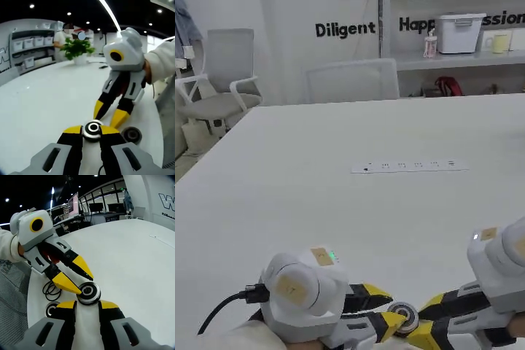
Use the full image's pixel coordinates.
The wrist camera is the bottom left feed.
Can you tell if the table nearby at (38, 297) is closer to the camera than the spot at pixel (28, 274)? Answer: yes
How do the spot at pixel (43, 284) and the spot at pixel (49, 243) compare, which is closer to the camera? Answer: spot at pixel (49, 243)
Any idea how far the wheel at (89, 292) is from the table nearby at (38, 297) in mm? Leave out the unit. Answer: 131
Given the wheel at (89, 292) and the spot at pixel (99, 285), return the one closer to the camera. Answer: wheel at (89, 292)
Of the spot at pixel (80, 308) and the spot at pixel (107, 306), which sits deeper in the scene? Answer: spot at pixel (80, 308)
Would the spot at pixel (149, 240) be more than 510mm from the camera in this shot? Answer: no
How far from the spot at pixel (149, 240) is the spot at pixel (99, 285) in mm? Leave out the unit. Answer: 312
